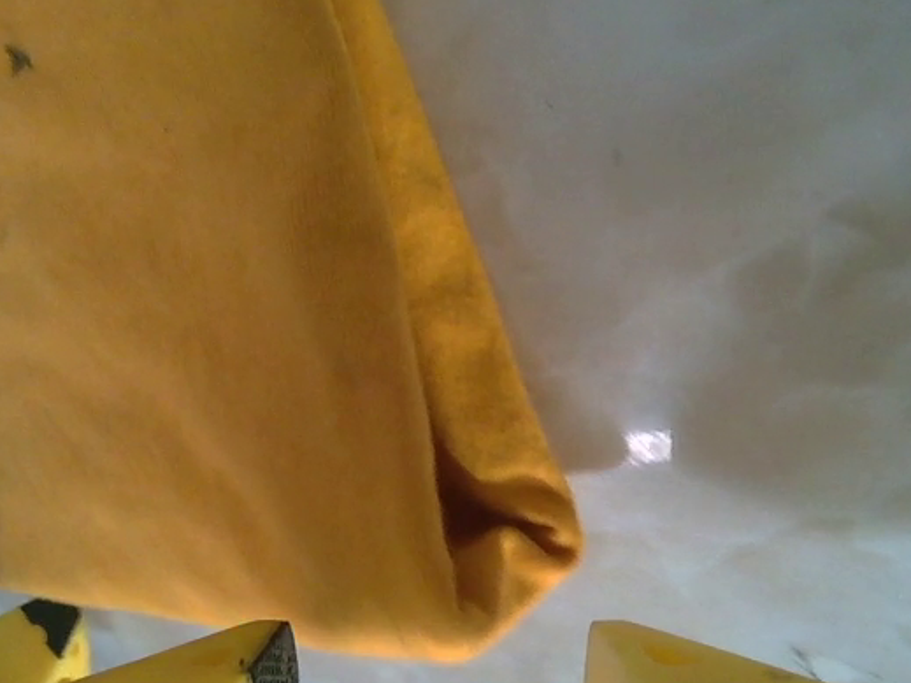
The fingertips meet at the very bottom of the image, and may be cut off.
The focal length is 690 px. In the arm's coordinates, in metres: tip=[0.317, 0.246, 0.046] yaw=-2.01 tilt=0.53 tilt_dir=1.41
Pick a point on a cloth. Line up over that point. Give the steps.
Cloth: at (195, 369)
Going straight down, the gripper lands at: (466, 612)
Error right in the picture ≈ -0.055 m
Error up in the picture ≈ 0.019 m
Picture right, in the arm's axes = (cos(yaw), sin(yaw)) = (cos(-2.01), sin(-2.01)) = (-0.425, -0.905)
Picture up, in the arm's axes = (-sin(yaw), cos(yaw)) = (0.905, -0.425)
Move = error right * picture right + error up * picture up = -0.055 * (-0.425, -0.905) + 0.019 * (0.905, -0.425) = (0.041, 0.042) m
Goal = tip + move = (0.317, 0.246) + (0.041, 0.042) = (0.358, 0.288) m
Distance to move = sqrt(0.041^2 + 0.042^2) = 0.059 m
Lined up before moving (within 0.02 m)? 0.059 >= 0.02, so no
